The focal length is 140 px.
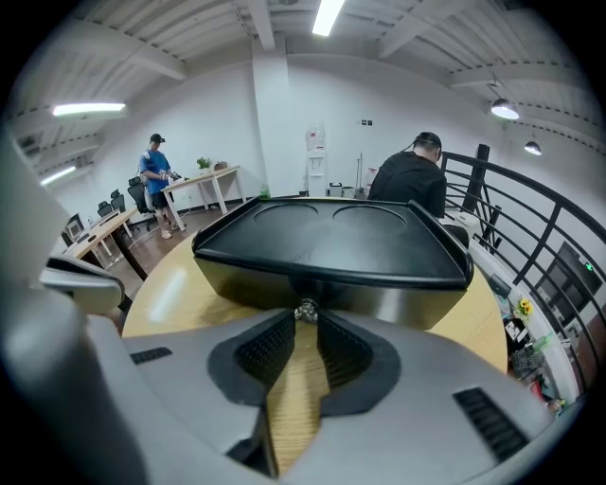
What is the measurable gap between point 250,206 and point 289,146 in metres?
2.531

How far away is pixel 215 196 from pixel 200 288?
10.301 feet

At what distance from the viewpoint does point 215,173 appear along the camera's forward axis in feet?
5.331

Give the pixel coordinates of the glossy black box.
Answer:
(331, 237)

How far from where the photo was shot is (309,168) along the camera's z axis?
225.0 centimetres

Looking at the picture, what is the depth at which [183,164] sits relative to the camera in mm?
2179

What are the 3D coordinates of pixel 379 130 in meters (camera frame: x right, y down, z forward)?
(1.380, -2.022, 2.066)

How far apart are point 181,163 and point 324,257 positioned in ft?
11.790

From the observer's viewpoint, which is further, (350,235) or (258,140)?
(258,140)

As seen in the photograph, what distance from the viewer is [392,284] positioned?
0.283 ft

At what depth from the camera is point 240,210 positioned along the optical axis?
15.4 centimetres

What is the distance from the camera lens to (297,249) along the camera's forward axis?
11.0cm

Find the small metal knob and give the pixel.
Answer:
[304, 310]

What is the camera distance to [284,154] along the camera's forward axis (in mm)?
2224

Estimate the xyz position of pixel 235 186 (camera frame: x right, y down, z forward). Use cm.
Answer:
(-136.0, -107.4, 257.9)

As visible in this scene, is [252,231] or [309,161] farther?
[309,161]

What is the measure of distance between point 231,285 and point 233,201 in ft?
10.119

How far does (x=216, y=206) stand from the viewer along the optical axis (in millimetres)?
2743

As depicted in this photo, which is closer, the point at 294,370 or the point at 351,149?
the point at 294,370
